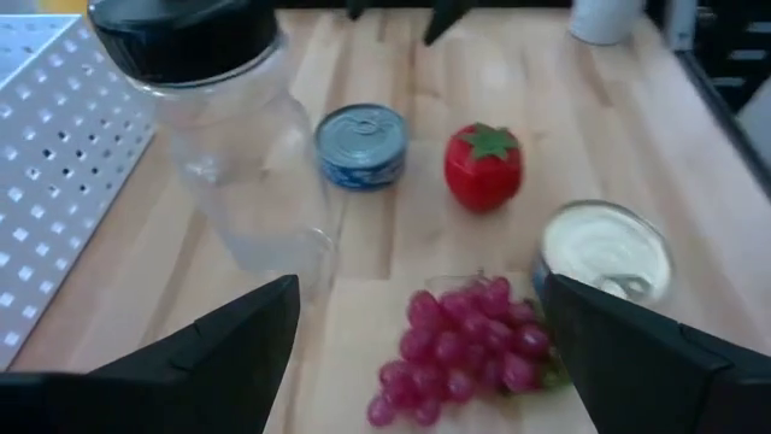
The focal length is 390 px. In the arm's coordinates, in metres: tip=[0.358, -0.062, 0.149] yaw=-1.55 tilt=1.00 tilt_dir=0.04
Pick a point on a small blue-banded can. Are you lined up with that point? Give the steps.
Small blue-banded can: pixel (363, 130)
Going straight down, the gripper lands at: (415, 398)
Offset right in the image ≈ -0.037 m
Offset up in the image ≈ 0.224 m
Image right, in the arm's axes = (cos(yaw), sin(yaw)) = (cos(-1.55), sin(-1.55)) = (0.021, -1.000)
Image up, in the arm's axes = (-sin(yaw), cos(yaw)) = (1.000, 0.021)
Move = offset right × image right + offset up × image up = -0.037 × (0.021, -1.000) + 0.224 × (1.000, 0.021) = (0.223, 0.042) m
New position = tip + move = (0.358, -0.062) + (0.223, 0.042) = (0.581, -0.020) m
Length of the move = √(0.223² + 0.042²) = 0.227 m
Lined up (within 0.02 m)? 0.227 ≥ 0.02, so no
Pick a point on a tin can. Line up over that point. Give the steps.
Tin can: pixel (600, 242)
Going straight down, the gripper lands at: (415, 398)
Offset right in the image ≈ 0.130 m
Offset up in the image ≈ 0.096 m
Image right, in the arm's axes = (cos(yaw), sin(yaw)) = (cos(-1.55), sin(-1.55)) = (0.021, -1.000)
Image up, in the arm's axes = (-sin(yaw), cos(yaw)) = (1.000, 0.021)
Move = offset right × image right + offset up × image up = 0.130 × (0.021, -1.000) + 0.096 × (1.000, 0.021) = (0.099, -0.128) m
New position = tip + move = (0.358, -0.062) + (0.099, -0.128) = (0.457, -0.190) m
Length of the move = √(0.099² + (-0.128)²) = 0.162 m
Lined up before the move (within 0.02 m)? 0.162 ≥ 0.02, so no
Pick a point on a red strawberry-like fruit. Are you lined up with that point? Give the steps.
Red strawberry-like fruit: pixel (483, 154)
Going straight down, the gripper lands at: (415, 398)
Offset right in the image ≈ 0.057 m
Offset up in the image ≈ 0.164 m
Image right, in the arm's axes = (cos(yaw), sin(yaw)) = (cos(-1.55), sin(-1.55)) = (0.021, -1.000)
Image up, in the arm's axes = (-sin(yaw), cos(yaw)) = (1.000, 0.021)
Move = offset right × image right + offset up × image up = 0.057 × (0.021, -1.000) + 0.164 × (1.000, 0.021) = (0.165, -0.054) m
New position = tip + move = (0.358, -0.062) + (0.165, -0.054) = (0.523, -0.116) m
Length of the move = √(0.165² + (-0.054)²) = 0.174 m
Lined up (within 0.02 m)? 0.174 ≥ 0.02, so no
